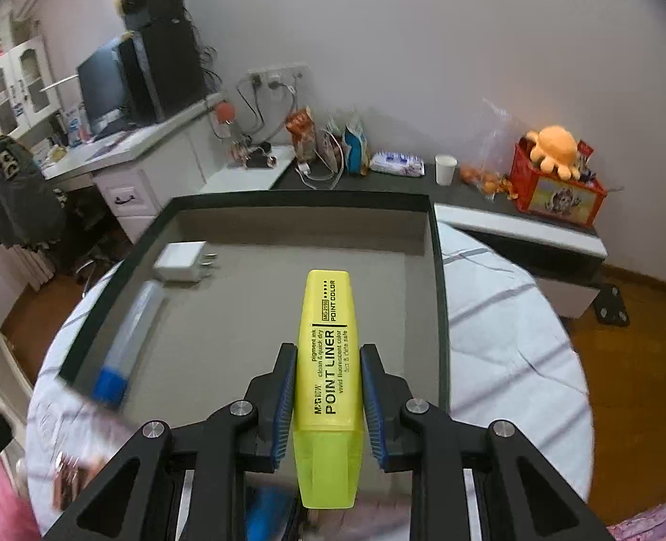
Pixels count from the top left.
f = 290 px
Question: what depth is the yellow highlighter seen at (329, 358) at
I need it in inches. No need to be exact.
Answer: Somewhere near 4 inches.

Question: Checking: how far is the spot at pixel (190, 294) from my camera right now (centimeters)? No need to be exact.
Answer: The camera is 26 centimeters from the spot at pixel (190, 294).

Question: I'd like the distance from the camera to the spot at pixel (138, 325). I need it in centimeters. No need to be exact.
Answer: About 22 centimeters.

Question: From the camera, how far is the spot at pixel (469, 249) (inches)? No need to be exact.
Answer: Around 11 inches.

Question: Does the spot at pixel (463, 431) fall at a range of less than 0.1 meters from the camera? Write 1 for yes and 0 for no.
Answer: 1

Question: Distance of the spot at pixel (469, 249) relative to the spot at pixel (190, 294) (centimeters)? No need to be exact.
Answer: My estimate is 28 centimeters.

